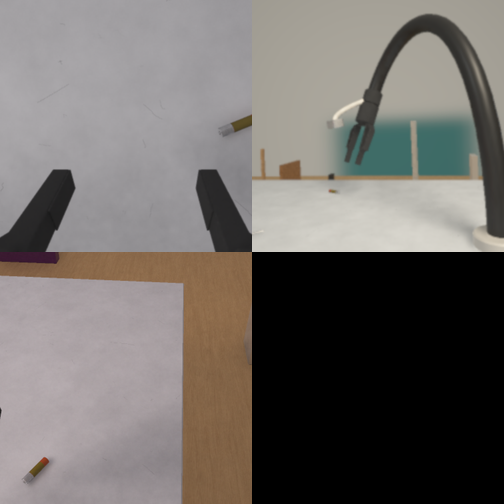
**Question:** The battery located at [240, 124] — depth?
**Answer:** About 0.186m.

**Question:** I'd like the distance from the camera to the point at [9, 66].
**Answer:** About 0.221m.

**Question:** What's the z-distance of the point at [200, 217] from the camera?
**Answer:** About 0.211m.

